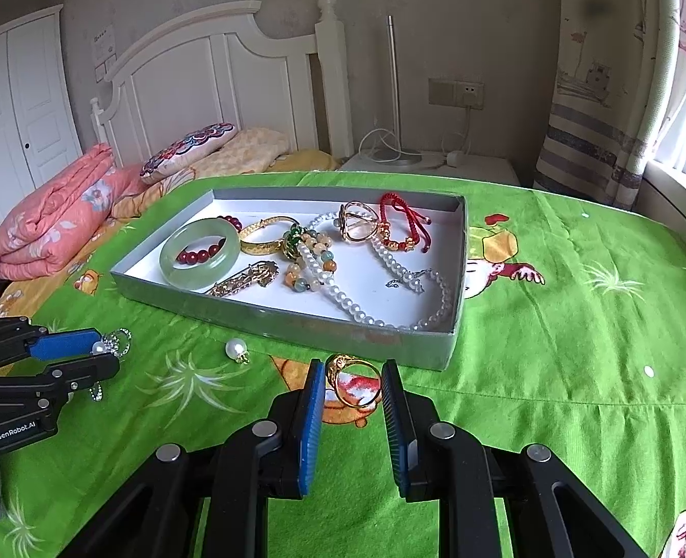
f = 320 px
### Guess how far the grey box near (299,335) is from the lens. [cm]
18.0 centimeters.

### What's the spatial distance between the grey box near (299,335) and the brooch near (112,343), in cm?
13.7 centimeters.

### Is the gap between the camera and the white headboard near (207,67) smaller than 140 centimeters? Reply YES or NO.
YES.

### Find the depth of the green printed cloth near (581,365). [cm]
14.5 centimeters.

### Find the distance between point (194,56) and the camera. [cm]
92.6 centimeters.

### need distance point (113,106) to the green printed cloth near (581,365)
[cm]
198.5 centimeters.

